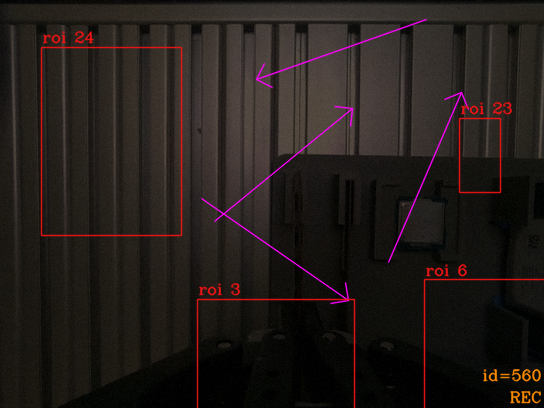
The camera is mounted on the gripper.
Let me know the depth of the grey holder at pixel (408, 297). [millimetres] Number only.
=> 248
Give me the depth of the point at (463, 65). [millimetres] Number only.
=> 249
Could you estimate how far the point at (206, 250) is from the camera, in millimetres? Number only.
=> 257
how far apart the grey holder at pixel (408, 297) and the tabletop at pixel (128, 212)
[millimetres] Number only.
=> 220
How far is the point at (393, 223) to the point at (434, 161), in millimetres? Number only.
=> 57
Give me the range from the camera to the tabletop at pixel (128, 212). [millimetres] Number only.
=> 257
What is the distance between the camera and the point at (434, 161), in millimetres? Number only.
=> 244
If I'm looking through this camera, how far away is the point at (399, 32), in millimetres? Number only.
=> 248
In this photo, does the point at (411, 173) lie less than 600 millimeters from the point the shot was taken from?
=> Yes
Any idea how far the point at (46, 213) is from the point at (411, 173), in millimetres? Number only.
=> 280
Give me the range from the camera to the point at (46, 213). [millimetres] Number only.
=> 260
